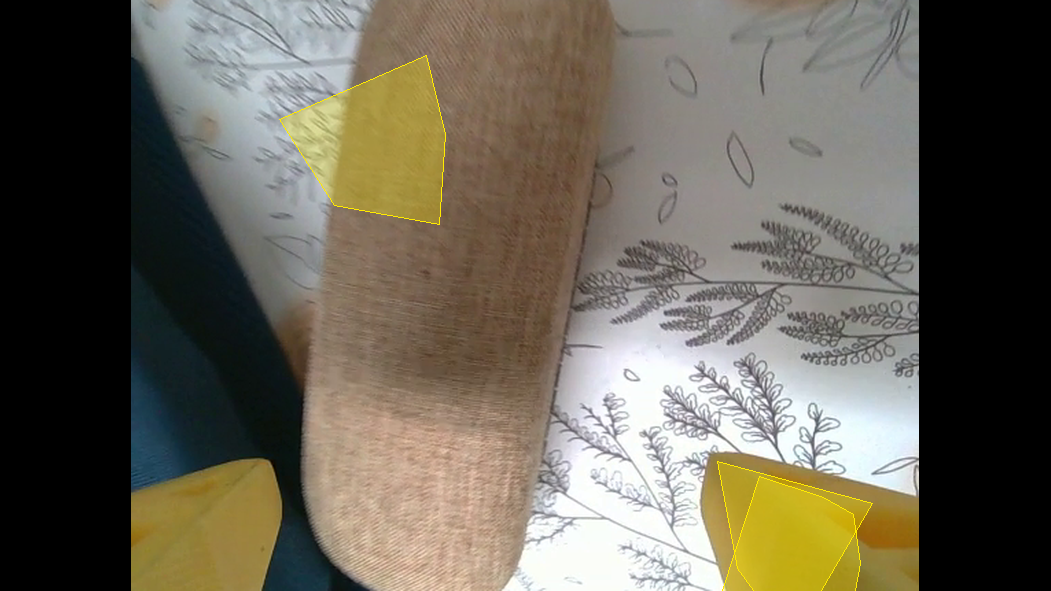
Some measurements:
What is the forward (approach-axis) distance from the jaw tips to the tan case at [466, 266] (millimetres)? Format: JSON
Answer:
{"result_mm": 36}
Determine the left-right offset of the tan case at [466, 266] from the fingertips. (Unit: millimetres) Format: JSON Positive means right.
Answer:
{"right_mm": -5}
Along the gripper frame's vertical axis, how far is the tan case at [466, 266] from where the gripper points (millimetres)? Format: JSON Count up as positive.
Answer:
{"up_mm": 25}
